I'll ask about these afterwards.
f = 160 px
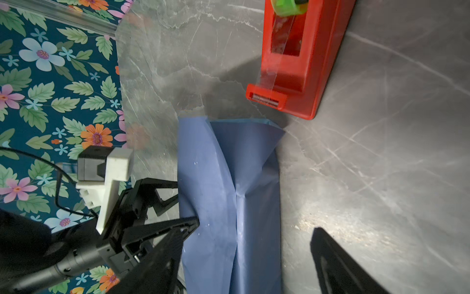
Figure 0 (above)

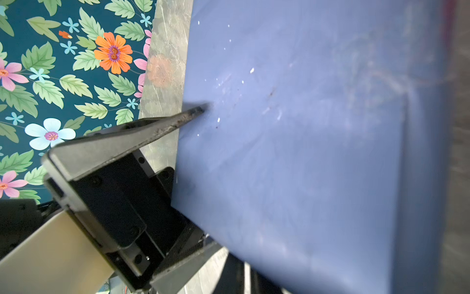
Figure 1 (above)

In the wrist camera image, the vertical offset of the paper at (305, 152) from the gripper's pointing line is 62 mm up.
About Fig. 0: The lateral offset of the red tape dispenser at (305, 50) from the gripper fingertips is 49 mm to the right.
